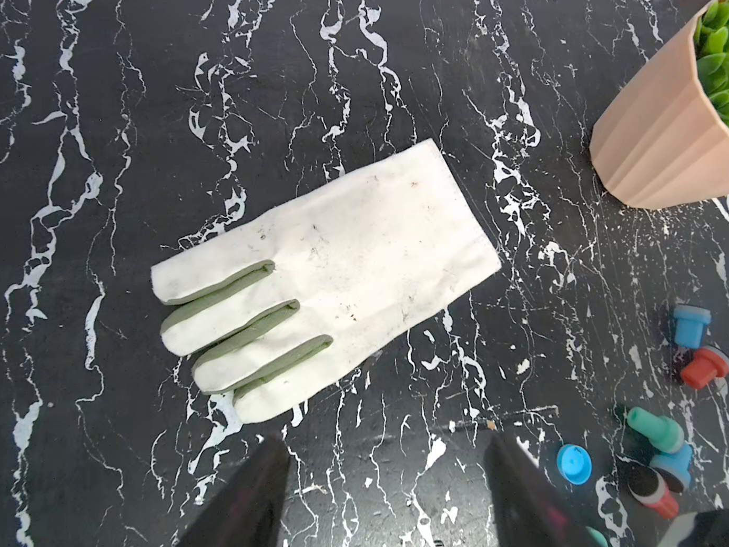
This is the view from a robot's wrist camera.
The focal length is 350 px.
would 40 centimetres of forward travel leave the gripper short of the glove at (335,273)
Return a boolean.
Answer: false
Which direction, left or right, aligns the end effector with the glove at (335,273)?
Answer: left
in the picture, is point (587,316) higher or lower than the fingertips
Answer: higher
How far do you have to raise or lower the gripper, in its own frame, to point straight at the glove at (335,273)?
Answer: down 5.2 centimetres
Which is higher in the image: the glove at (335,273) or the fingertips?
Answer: the glove at (335,273)
